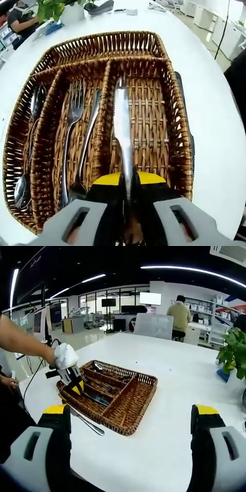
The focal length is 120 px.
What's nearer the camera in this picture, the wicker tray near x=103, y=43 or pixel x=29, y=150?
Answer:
pixel x=29, y=150
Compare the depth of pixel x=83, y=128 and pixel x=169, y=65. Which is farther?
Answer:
pixel x=83, y=128
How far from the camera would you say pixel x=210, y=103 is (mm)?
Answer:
159
